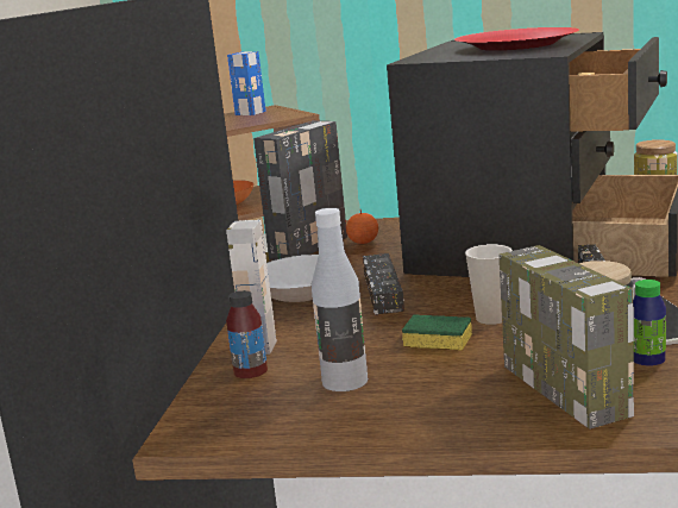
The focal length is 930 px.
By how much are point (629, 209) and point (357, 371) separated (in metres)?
0.79

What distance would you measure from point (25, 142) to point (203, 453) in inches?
16.85

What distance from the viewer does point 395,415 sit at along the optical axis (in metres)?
1.12

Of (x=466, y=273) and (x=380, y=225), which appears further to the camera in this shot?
(x=380, y=225)

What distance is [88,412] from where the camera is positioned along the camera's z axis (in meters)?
1.26

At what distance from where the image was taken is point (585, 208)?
1.77 m

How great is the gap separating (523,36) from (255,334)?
782 mm

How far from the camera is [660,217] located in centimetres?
171.8

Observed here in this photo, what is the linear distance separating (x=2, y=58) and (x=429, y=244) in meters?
0.76

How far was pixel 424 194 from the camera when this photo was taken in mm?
1541

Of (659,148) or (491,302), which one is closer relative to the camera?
(491,302)

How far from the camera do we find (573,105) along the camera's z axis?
1.41m

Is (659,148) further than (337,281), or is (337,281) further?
(659,148)

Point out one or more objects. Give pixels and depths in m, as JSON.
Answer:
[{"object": "plate", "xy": [516, 36], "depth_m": 1.660}]

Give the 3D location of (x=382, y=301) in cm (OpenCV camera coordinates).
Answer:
(6.7, 7.3, 142.9)

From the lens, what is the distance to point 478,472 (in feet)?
3.36

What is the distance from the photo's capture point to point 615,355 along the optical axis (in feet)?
3.36

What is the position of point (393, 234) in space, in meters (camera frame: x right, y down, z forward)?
(0.107, -0.038, 1.834)
